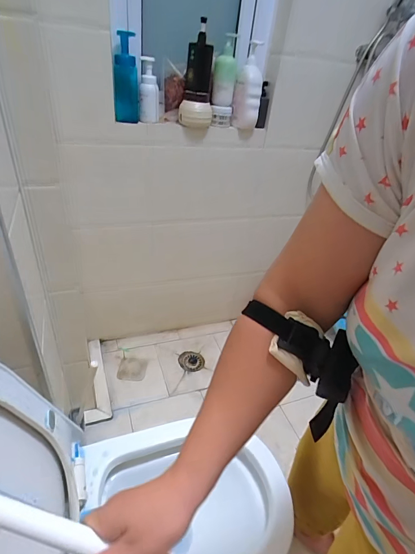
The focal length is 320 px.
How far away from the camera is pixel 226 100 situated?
1.174m

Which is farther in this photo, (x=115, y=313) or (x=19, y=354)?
(x=115, y=313)

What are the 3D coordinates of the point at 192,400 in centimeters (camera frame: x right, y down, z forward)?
(-6.3, 52.0, 135.4)

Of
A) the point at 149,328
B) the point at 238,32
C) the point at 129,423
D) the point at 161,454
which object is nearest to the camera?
the point at 161,454

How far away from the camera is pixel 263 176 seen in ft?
4.586

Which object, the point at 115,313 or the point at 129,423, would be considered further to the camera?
the point at 115,313

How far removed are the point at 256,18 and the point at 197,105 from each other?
332mm

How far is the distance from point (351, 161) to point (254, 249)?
135.3cm

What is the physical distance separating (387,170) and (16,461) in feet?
2.243

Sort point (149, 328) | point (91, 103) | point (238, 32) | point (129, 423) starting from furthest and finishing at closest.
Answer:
1. point (149, 328)
2. point (129, 423)
3. point (238, 32)
4. point (91, 103)

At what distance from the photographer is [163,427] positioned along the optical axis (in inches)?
31.68

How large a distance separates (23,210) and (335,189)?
746 millimetres

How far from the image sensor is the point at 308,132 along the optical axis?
1.382 meters

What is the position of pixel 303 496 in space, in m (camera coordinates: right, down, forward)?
(0.241, 0.553, 0.813)

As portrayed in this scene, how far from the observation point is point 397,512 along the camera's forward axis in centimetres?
36.0

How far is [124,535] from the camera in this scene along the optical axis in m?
0.266

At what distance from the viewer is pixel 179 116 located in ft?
3.658

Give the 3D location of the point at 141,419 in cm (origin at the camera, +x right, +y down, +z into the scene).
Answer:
(-25.9, 56.1, 126.9)

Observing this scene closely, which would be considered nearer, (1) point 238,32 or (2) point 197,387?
(1) point 238,32

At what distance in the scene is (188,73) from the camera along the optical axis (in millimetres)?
1080

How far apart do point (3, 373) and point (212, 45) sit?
109.1cm

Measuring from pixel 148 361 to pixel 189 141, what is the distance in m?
0.967

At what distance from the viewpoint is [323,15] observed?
1.114m
